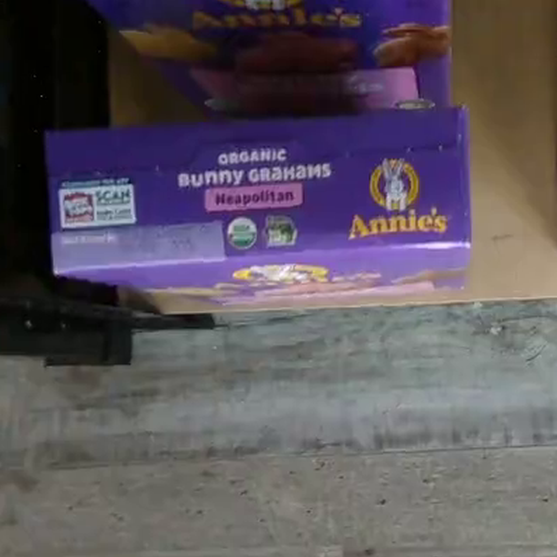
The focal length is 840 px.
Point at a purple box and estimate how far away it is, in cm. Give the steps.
Pixel: (247, 211)
Edges: (52, 224), (469, 197)
Size in pixels = √((469 - 52)² + (224 - 197)²) = 418 px
True size ≈ 13.5 cm
Depth = focal length × true size / size in pixels = 840 × 13.5 / 418 = 27.1 cm
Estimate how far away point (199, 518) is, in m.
0.547
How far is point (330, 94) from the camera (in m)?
0.422
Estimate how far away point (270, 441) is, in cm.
54.5
